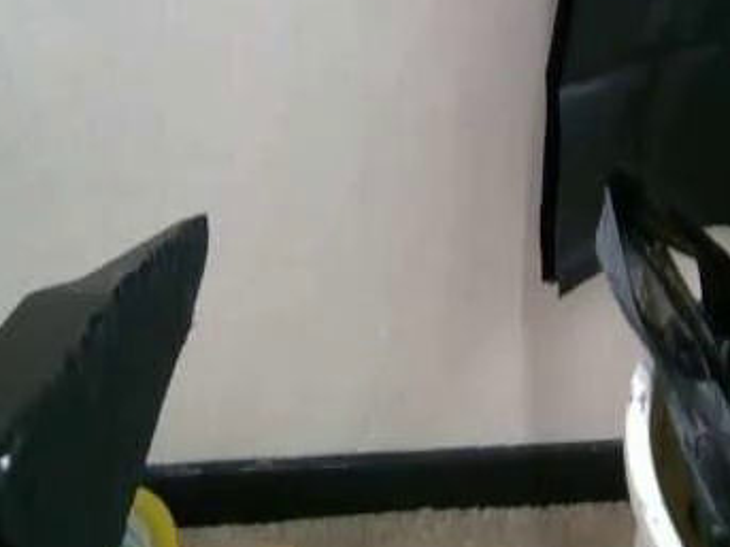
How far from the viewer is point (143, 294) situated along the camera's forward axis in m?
0.104

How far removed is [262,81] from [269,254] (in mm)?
103

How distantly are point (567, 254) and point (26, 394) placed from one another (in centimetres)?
42.2

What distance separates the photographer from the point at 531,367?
582mm

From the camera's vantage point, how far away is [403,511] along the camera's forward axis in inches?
24.80

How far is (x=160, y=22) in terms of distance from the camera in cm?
46.9

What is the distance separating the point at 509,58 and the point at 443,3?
0.186 feet

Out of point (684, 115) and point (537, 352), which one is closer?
point (684, 115)

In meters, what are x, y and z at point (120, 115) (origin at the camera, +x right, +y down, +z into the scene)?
(-0.169, -0.083, 0.494)

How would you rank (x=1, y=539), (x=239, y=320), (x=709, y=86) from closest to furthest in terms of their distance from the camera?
(x=1, y=539) → (x=709, y=86) → (x=239, y=320)

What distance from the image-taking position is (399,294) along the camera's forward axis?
1.810ft

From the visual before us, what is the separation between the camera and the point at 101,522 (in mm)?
93

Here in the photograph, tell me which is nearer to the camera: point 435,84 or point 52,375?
point 52,375

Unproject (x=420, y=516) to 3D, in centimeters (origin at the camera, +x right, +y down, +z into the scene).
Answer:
(5.3, 16.4, 62.7)

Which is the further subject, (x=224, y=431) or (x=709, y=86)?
(x=224, y=431)

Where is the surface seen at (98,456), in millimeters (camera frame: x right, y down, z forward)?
(-34, 18, 92)

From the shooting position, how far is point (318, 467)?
61.4 cm

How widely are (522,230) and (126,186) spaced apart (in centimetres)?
29.8

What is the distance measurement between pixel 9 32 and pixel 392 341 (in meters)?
0.321

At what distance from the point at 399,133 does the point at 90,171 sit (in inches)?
8.78

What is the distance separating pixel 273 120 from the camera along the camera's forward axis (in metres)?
0.495

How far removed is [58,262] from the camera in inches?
21.19

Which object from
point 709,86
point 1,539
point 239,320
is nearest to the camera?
point 1,539
